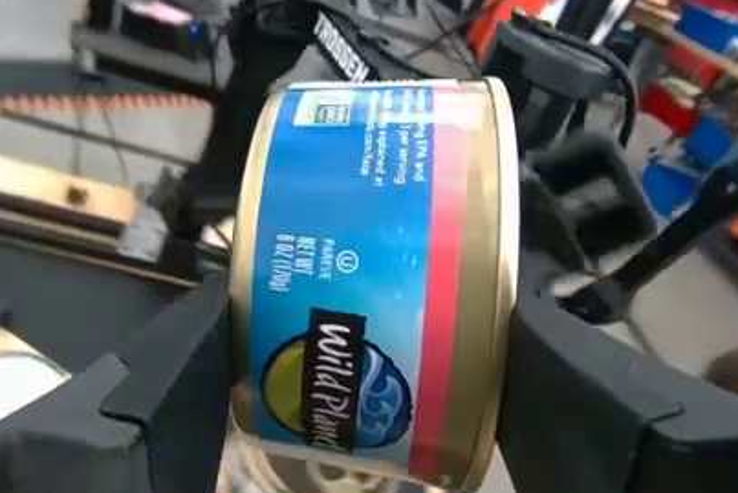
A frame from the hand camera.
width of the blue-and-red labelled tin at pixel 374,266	4.4 centimeters
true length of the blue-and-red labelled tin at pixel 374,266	6.8 centimeters
